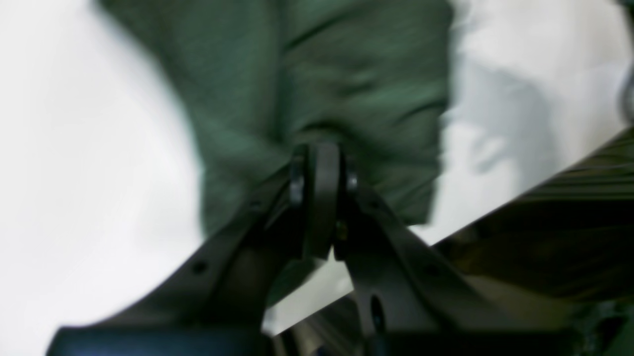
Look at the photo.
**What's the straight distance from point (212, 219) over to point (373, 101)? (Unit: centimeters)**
about 12.7 centimeters

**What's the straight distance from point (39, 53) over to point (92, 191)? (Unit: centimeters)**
about 7.2 centimeters

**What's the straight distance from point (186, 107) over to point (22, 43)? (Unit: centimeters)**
about 7.7 centimeters

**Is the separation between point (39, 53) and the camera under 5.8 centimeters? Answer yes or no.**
no

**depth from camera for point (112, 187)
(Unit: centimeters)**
about 13.7 centimeters

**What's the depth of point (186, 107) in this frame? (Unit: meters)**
about 0.152 meters

